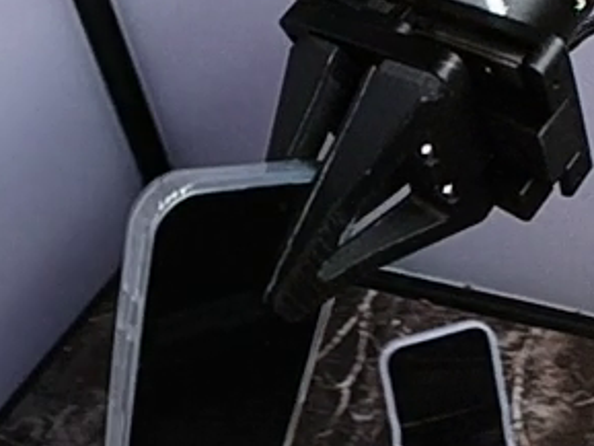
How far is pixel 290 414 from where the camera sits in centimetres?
24.4

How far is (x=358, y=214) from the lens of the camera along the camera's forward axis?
220 millimetres

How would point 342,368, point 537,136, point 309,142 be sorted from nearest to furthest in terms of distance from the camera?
point 537,136
point 309,142
point 342,368

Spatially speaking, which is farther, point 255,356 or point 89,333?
point 89,333

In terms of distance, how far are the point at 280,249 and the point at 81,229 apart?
64.9cm

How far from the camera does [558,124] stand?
18.9 centimetres

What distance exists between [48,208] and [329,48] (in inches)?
24.38

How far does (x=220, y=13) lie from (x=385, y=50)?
1.789 feet

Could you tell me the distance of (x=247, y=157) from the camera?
2.701 feet

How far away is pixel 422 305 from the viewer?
716 millimetres

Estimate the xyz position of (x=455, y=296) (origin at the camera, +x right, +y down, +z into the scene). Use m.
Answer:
(0.177, 0.080, 0.772)

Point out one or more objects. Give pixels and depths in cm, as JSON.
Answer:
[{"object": "phone", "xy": [204, 377], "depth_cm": 20.7}]

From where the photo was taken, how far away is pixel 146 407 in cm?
19.6

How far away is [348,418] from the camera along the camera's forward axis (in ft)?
2.051

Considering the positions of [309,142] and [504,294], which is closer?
[309,142]

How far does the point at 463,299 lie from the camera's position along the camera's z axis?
2.512ft

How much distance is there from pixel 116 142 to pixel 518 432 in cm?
56.4

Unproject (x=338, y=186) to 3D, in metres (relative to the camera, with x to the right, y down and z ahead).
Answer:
(0.011, -0.010, 0.195)
